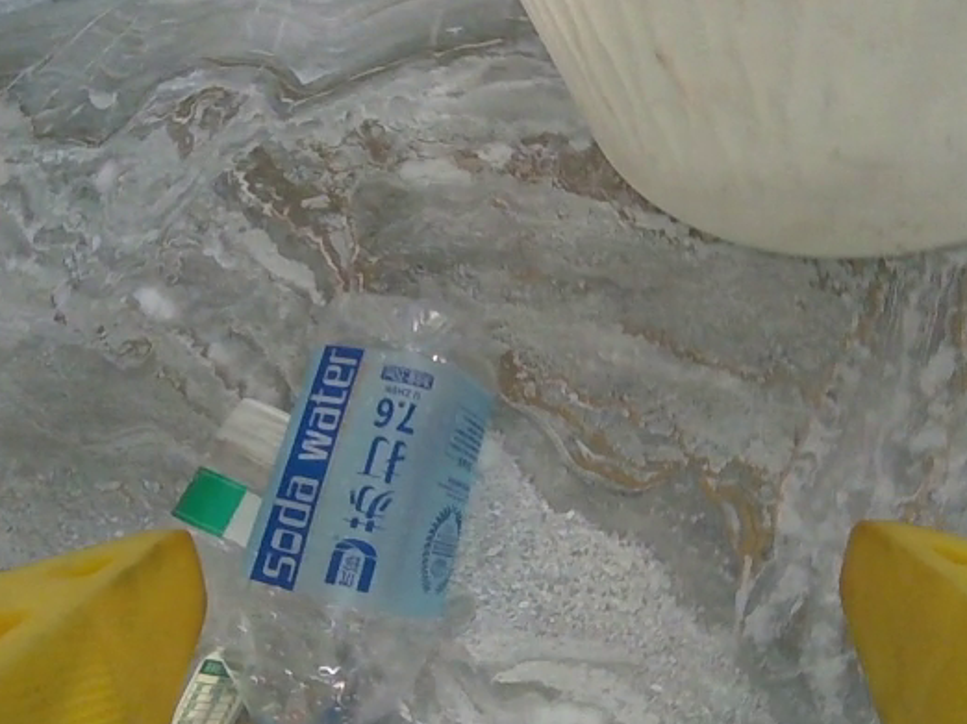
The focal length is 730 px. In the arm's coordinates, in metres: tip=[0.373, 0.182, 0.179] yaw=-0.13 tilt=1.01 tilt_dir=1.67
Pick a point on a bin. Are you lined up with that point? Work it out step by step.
Bin: pixel (808, 28)
Where the gripper would land if lowered straight down: (697, 642)
Error right in the picture ~ 0.058 m
Error up in the picture ~ 0.105 m
Picture right, in the arm's axes = (cos(yaw), sin(yaw)) = (cos(-0.13), sin(-0.13)) = (0.992, -0.130)
Picture up, in the arm's axes = (-sin(yaw), cos(yaw)) = (0.130, 0.992)
Move = error right * picture right + error up * picture up = 0.058 * (0.992, -0.130) + 0.105 * (0.130, 0.992) = (0.071, 0.097) m
Target = tip + move = (0.373, 0.182) + (0.071, 0.097) = (0.444, 0.279) m
Length of the move = sqrt(0.071**2 + 0.097**2) = 0.120 m
Lined up (within 0.02 m)? 0.120 >= 0.02, so no
